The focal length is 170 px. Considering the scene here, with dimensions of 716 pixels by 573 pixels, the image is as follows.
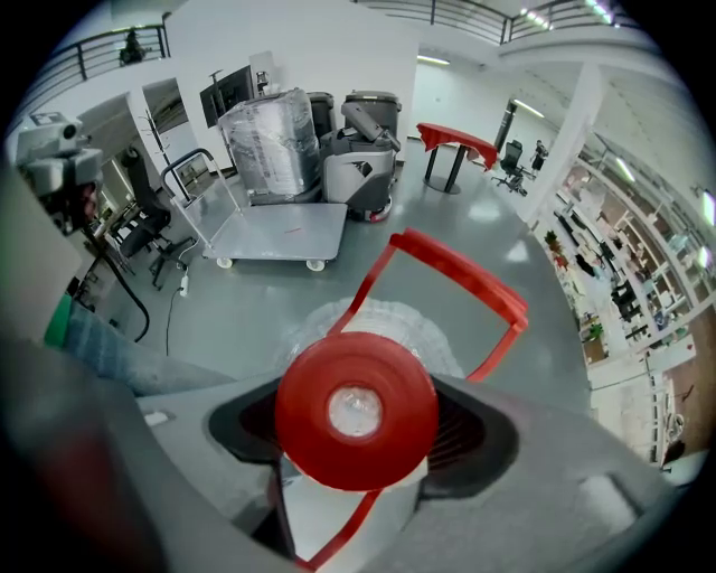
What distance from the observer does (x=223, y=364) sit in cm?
82.0

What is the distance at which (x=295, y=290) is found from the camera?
3.619 feet

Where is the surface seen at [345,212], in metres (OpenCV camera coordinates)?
(-0.116, -0.615, 1.268)

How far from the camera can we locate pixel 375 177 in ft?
3.68

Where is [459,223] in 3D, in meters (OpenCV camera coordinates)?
(1.046, -0.702, 1.573)

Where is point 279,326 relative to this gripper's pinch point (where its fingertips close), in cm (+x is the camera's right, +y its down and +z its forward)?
(-48.5, 16.9, 86.3)

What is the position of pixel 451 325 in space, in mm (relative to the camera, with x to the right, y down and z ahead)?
(583, 224, 995)

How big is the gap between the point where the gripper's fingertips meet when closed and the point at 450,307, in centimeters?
113.7

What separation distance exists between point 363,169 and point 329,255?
2.304 ft

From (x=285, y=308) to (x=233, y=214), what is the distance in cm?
109.4

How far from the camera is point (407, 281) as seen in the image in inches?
45.62

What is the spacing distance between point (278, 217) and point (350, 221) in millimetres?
639

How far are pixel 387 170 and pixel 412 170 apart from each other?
164.4 cm

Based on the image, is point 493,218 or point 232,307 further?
point 493,218

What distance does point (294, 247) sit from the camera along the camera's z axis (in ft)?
3.45

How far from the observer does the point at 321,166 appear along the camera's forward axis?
1.15 m

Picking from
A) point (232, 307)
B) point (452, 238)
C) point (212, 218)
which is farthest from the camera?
point (212, 218)

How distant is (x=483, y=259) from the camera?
1316 millimetres

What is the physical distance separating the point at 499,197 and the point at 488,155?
118.1 centimetres

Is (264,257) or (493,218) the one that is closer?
(264,257)

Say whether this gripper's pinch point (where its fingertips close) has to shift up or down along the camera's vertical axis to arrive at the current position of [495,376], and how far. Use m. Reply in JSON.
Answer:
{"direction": "down", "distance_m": 0.481}

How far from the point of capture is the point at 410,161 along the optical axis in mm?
2534

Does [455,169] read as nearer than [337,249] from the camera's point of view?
No

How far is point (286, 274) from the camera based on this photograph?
3.841 feet

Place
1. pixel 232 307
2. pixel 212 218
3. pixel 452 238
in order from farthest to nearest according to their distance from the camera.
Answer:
pixel 212 218
pixel 452 238
pixel 232 307

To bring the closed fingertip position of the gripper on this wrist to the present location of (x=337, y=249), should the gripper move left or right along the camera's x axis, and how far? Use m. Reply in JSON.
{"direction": "left", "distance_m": 0.135}

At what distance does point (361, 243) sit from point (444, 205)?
1.23m
